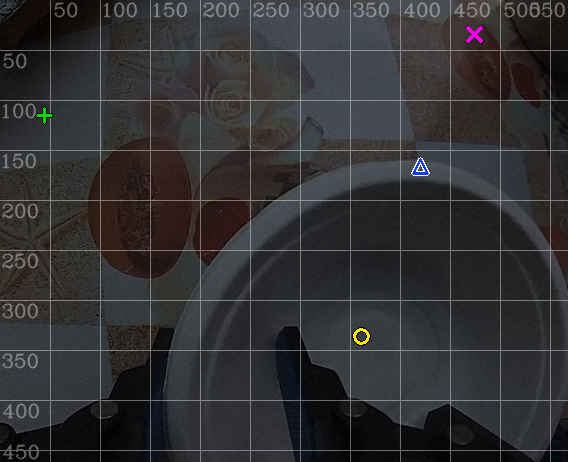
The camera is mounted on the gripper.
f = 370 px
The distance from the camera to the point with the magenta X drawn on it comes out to 6.1 inches.
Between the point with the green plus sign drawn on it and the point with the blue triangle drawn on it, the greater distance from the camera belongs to the point with the green plus sign drawn on it.
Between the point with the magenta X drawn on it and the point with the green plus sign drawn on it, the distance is 8.4 inches.
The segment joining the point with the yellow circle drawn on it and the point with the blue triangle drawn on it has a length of 2.6 inches.
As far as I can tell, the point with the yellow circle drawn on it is 5.1 inches from the camera.
